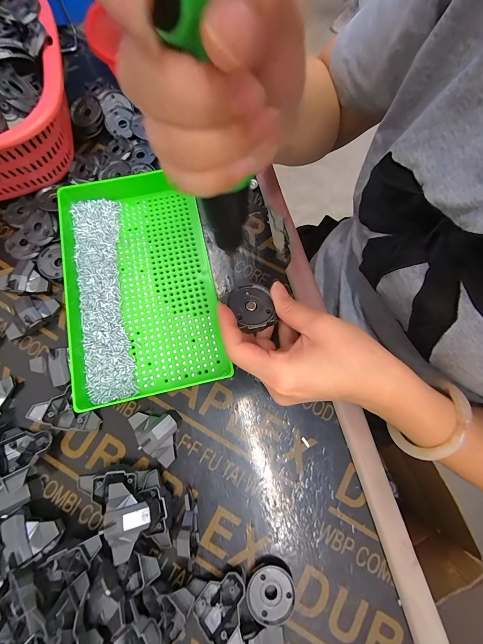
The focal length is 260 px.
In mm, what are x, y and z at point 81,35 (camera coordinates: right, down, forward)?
(-253, -454, 419)

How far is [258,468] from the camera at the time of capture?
26.4cm

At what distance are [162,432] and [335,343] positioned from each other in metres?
0.185

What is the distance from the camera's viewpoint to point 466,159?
184mm

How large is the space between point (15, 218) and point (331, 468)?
0.461 metres

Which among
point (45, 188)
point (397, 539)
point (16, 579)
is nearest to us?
point (16, 579)

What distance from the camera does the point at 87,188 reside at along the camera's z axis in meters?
0.298

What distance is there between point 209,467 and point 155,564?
82mm

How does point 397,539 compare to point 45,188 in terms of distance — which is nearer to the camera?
point 397,539

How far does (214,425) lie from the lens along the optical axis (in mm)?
274

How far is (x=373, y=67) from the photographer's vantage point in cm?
23.3

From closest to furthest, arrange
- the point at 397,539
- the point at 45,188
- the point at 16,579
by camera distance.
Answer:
the point at 16,579 < the point at 397,539 < the point at 45,188

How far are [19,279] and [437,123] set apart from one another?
412 millimetres

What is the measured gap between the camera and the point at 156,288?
0.966ft

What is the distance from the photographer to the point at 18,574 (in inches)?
8.14

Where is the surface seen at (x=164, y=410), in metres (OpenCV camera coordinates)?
(-0.081, 0.093, 0.278)

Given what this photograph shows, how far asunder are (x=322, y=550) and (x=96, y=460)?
9.23 inches

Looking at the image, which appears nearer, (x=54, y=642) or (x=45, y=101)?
(x=54, y=642)

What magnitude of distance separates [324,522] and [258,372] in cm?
18.2

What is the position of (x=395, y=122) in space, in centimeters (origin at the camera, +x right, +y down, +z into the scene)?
(13.7, -17.8, 23.5)

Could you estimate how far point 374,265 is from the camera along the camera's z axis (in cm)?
26.4

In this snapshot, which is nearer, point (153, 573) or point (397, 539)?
point (153, 573)

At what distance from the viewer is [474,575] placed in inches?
23.46
